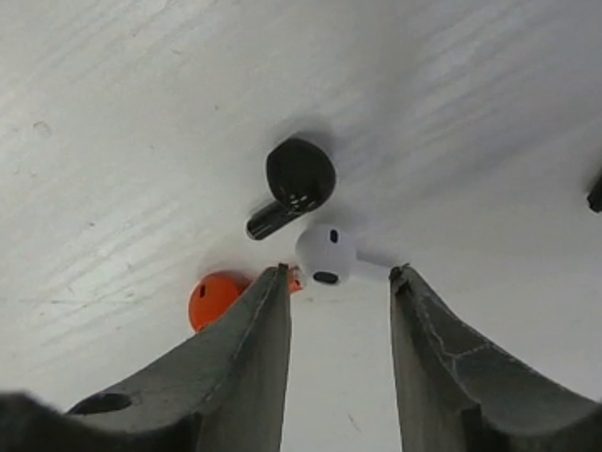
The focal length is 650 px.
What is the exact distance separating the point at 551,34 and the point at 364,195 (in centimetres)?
5.6

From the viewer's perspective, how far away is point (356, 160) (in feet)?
0.489

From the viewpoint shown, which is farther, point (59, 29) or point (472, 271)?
point (472, 271)

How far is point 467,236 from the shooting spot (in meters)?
0.167

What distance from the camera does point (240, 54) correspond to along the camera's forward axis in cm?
13.0

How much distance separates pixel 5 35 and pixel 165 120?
0.112 feet

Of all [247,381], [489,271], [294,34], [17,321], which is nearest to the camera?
[247,381]

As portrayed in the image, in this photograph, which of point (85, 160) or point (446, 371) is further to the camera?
point (85, 160)

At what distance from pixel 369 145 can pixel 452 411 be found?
85 millimetres

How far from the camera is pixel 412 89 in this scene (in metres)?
0.135

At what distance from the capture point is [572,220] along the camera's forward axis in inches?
6.39

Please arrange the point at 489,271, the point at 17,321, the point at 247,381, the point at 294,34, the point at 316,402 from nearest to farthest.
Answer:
the point at 247,381, the point at 294,34, the point at 489,271, the point at 17,321, the point at 316,402

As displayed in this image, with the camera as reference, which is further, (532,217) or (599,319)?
(599,319)

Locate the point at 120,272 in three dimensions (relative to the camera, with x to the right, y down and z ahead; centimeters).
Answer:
(-4.8, 1.2, 18.0)

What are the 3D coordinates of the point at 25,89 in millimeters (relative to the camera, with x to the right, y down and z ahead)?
(-56, -28, 137)

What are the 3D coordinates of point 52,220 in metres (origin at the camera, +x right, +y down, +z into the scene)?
(-0.061, -0.001, 0.166)

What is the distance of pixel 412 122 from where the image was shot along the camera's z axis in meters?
0.141

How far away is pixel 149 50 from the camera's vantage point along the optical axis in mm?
130

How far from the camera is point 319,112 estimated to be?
0.458ft

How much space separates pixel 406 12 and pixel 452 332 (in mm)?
61

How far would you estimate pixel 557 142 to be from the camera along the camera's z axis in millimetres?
144

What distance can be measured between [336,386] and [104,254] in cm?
9.2
